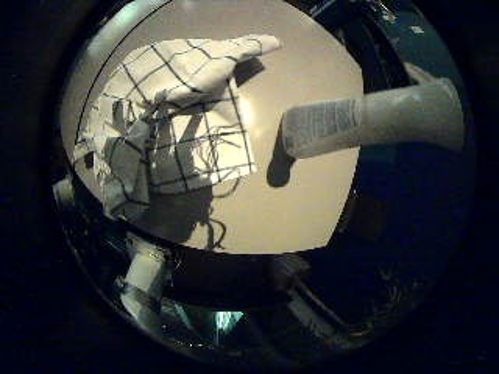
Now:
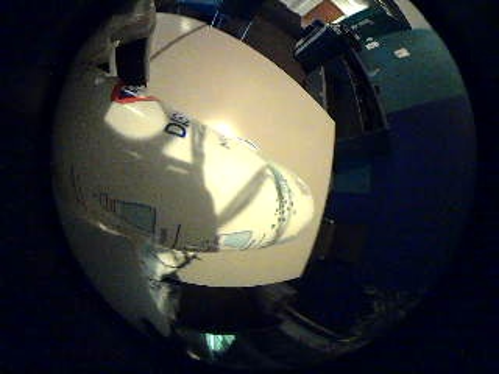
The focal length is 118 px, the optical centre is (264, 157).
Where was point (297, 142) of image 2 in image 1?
[326, 69]
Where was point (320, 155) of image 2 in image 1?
[353, 93]
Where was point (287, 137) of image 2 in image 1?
[315, 61]
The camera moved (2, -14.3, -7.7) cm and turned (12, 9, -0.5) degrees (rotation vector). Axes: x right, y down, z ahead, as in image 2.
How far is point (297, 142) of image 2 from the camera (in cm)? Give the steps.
Match in image 1: (326, 69)
Lens distortion: too large to triangulate
Estimated depth: about 42.6 cm
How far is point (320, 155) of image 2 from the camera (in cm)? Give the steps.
Match in image 1: (353, 93)
Lens distortion: too large to triangulate
Estimated depth: about 49.4 cm
